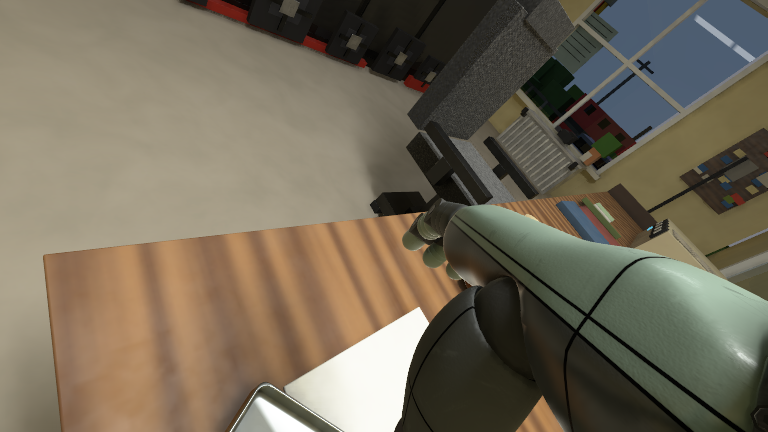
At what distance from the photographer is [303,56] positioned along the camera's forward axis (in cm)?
260.6

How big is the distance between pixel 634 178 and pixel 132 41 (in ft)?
17.049

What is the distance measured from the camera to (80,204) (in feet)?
3.314

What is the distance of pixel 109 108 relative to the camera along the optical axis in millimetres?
1274

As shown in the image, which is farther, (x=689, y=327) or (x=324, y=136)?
(x=324, y=136)

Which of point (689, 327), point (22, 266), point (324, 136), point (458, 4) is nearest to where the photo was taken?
point (689, 327)

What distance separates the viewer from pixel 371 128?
2553 mm

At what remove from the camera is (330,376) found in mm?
372

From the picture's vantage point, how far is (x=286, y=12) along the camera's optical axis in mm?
2331

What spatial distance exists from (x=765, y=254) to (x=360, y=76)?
388.1 centimetres

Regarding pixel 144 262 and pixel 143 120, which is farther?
pixel 143 120

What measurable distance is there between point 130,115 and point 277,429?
5.009ft

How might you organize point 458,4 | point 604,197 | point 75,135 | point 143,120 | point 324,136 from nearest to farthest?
point 75,135
point 143,120
point 324,136
point 604,197
point 458,4

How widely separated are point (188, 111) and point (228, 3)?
123.9cm

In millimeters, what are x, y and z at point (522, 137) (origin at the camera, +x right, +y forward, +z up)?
(2004, 4516, 1136)

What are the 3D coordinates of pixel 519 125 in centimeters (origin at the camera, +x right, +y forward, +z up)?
(194.7, 448.5, 130.0)

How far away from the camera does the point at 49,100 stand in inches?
45.29

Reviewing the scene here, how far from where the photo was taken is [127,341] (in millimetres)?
286

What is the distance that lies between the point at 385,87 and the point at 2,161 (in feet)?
9.517

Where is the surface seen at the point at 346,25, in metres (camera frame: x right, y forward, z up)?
(-0.321, 2.675, 1.632)

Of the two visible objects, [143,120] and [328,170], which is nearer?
[143,120]

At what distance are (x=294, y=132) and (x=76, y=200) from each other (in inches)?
43.53

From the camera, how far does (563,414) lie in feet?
0.217
